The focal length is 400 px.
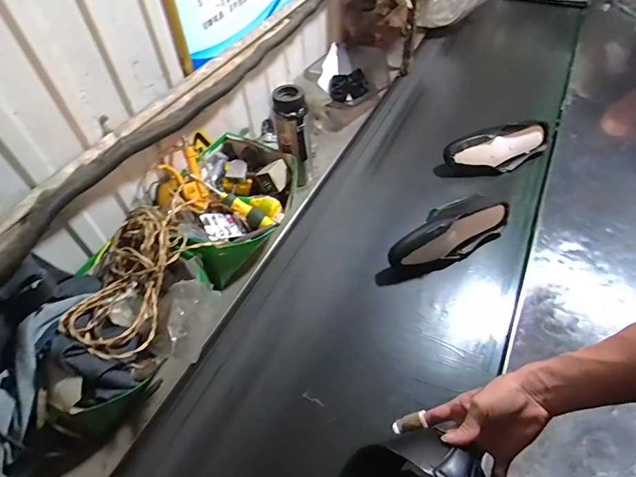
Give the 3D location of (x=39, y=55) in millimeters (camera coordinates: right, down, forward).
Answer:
(-379, -249, 550)

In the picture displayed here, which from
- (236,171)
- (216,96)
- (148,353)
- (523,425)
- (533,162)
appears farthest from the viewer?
(533,162)

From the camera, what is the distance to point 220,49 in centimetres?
85.2

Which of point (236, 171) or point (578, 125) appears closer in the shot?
point (236, 171)

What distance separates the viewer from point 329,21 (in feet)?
4.341

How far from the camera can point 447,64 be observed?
141.1 centimetres

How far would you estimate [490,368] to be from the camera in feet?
2.415

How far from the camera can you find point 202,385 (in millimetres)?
757

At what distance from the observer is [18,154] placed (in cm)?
57.1

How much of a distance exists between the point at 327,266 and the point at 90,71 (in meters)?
0.574

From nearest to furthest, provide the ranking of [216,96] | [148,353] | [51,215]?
[51,215] → [148,353] → [216,96]

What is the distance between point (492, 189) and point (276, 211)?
572 mm

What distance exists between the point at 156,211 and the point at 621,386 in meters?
0.746

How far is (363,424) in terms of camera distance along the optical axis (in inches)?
27.02

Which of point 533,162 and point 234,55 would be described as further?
point 533,162

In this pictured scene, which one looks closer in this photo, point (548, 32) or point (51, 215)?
point (51, 215)

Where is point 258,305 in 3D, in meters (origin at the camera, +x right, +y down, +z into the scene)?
(-0.128, 0.144, 0.867)

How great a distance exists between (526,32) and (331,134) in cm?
90.6

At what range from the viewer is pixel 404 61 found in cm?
134.3

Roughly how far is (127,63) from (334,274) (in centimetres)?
56.6

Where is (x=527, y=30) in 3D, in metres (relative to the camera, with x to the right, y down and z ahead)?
(0.768, -0.764, 1.480)

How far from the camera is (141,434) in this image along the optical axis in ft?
2.285

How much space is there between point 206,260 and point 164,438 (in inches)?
12.81
